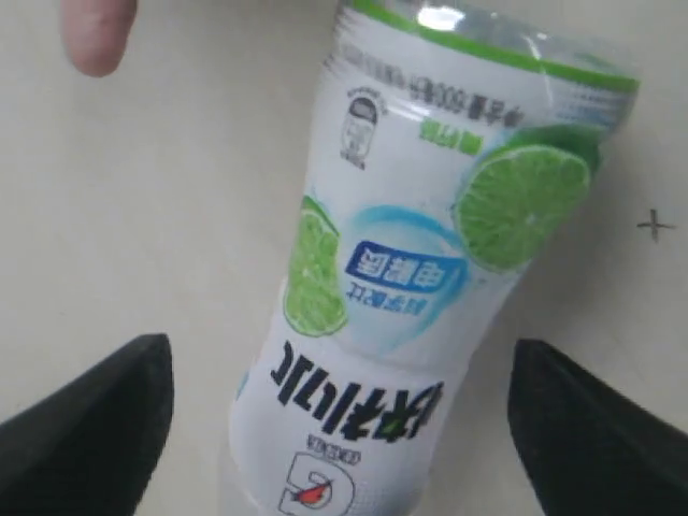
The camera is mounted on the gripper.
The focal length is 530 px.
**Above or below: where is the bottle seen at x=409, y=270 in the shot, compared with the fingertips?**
above

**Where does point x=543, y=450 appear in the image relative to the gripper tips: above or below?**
below

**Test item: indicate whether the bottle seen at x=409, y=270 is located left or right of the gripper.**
right

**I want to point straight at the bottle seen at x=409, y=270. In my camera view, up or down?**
up

